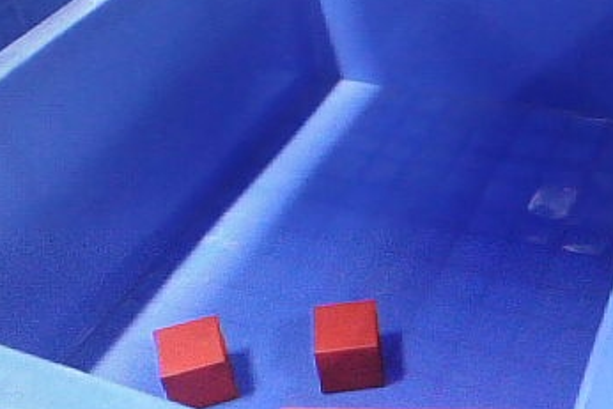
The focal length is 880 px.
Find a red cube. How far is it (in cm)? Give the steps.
Location: (193, 362)
Endpoints: (159, 373), (230, 355)
Apparent size = √((230 - 159)² + (373 - 355)²) = 73 px
Physical size ≈ 3.7 cm
Distance = focal length × physical size / apparent size = 880 × 3.7 / 73 = 44.6 cm
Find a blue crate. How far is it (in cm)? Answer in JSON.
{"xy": [419, 94], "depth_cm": 70.1}
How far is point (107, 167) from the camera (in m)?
0.516
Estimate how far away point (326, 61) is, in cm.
71.9
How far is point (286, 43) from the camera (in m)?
0.671
